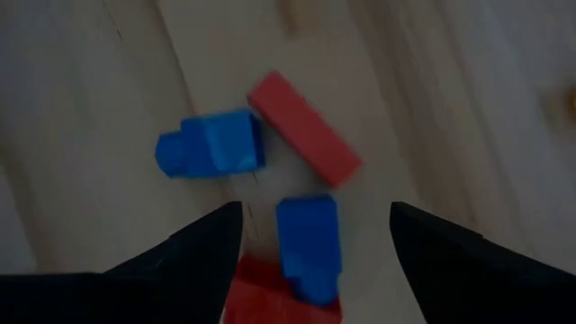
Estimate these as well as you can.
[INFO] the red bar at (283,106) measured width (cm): 2.3
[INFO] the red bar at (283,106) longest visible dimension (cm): 7.4
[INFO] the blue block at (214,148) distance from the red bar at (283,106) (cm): 4.6
